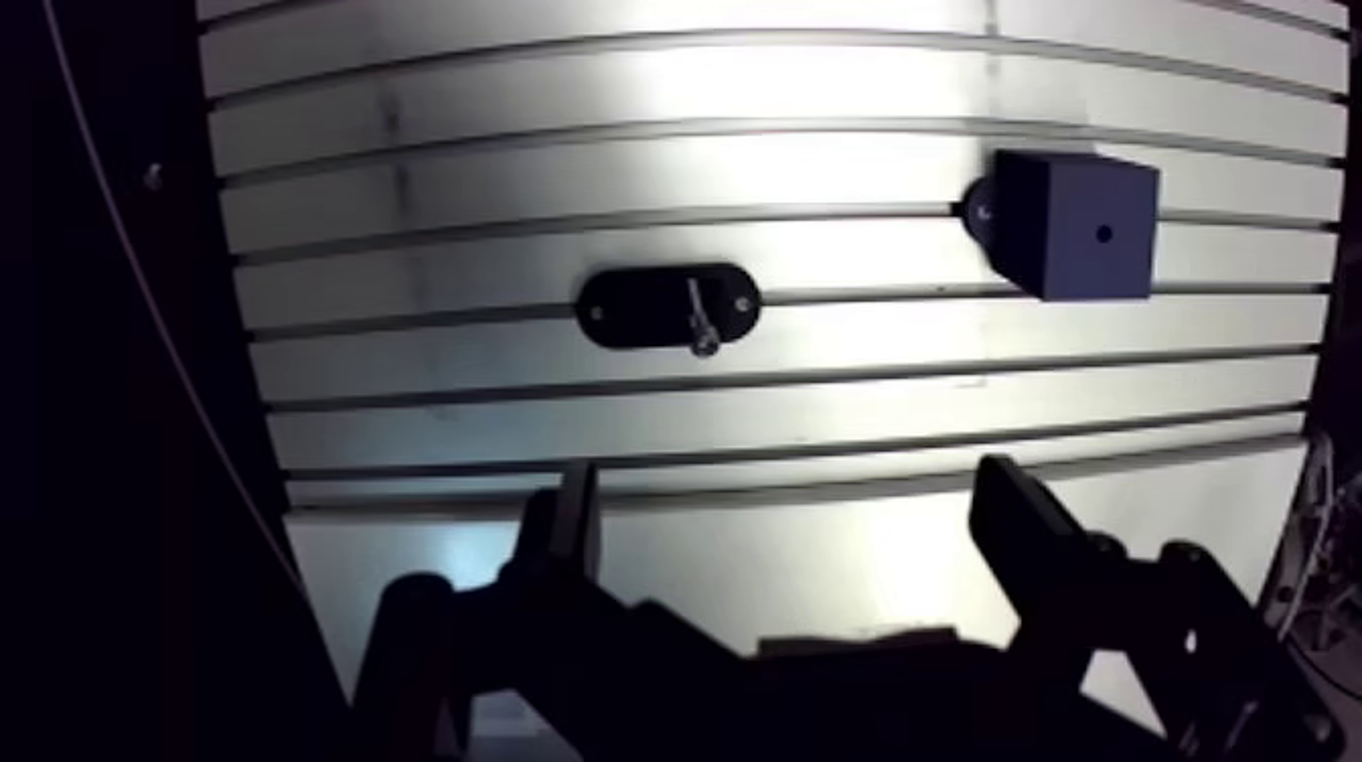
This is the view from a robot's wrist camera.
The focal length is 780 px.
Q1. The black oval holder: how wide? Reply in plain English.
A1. Close to 5 centimeters.

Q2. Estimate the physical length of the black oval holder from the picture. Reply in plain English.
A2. 11 centimeters, roughly.

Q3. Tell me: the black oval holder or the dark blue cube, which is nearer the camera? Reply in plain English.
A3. The dark blue cube sits closer.

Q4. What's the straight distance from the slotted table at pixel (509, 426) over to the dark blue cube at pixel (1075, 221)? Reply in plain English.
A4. About 35 centimeters apart.

